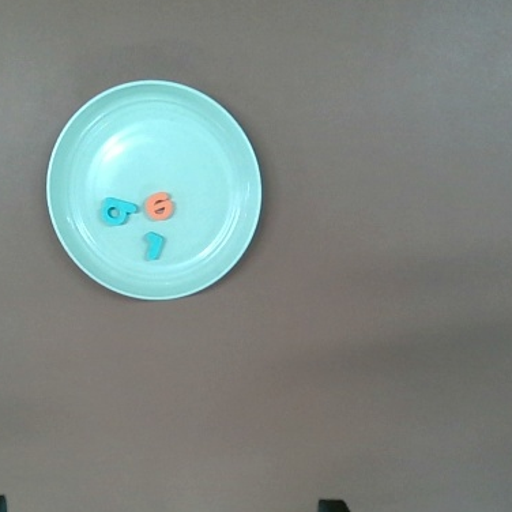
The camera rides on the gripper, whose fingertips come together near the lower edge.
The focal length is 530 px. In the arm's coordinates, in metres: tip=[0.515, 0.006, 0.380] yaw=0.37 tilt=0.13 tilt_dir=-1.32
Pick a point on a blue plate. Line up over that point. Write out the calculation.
Blue plate: at (146, 139)
Where the gripper would land: (192, 289)
Offset right in the picture ≈ -0.042 m
Offset up in the picture ≈ 0.141 m
Picture right, in the arm's axes = (cos(yaw), sin(yaw)) = (cos(0.37), sin(0.37)) = (0.932, 0.362)
Picture up, in the arm's axes = (-sin(yaw), cos(yaw)) = (-0.362, 0.932)
Move = offset right × picture right + offset up × picture up = -0.042 × (0.932, 0.362) + 0.141 × (-0.362, 0.932) = (-0.090, 0.116) m
New position = tip + move = (0.515, 0.006) + (-0.090, 0.116) = (0.425, 0.122) m
Length of the move = √((-0.090)² + 0.116²) = 0.147 m
Lined up already (within 0.02 m)? 0.147 ≥ 0.02, so no
